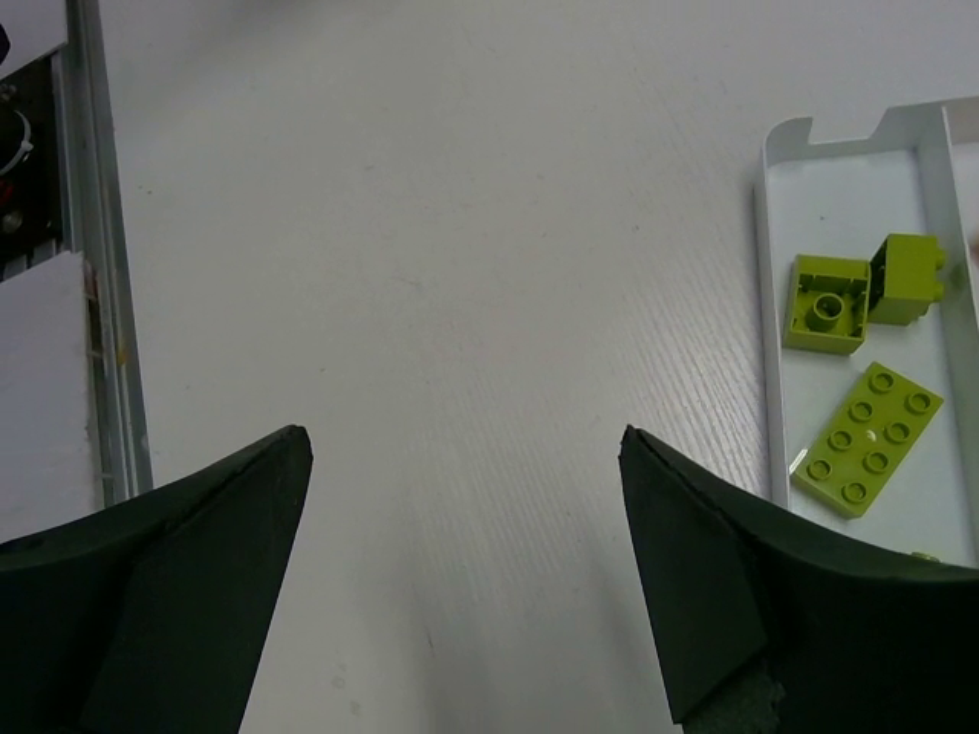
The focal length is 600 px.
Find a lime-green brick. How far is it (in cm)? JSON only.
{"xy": [831, 286], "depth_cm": 28.7}
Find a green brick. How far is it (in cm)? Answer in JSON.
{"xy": [845, 470], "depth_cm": 25.9}
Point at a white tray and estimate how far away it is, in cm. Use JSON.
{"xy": [828, 198], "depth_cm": 31.3}
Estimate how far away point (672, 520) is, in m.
0.110
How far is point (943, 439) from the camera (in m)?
0.267
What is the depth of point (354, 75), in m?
0.438
